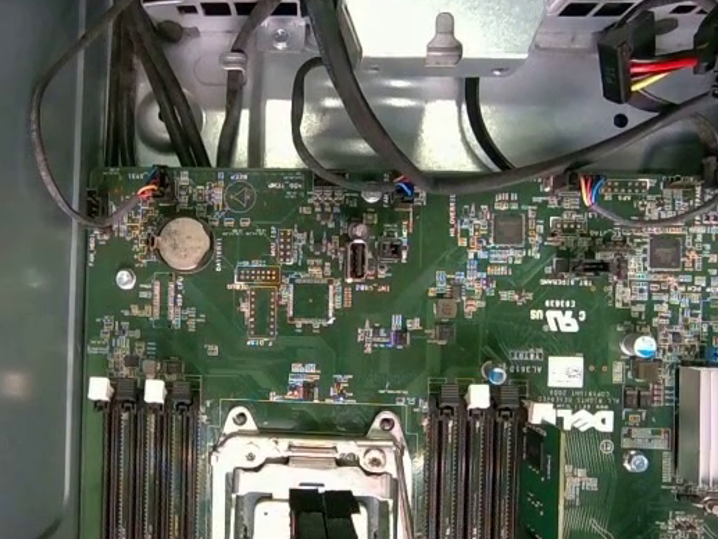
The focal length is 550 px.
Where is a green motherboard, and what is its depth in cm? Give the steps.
Position in the image: (285, 296)
Edges: (88, 381), (677, 389)
Span in the image = sqrt((677 - 88)**2 + (389 - 381)**2) = 589 px
Physical span ~ 21.8 cm
Depth = focal length * physical span / span in the image = 550 * 21.8 / 589 = 20.4 cm
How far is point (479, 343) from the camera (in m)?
0.207
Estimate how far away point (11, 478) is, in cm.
17.1
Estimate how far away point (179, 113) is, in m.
0.224
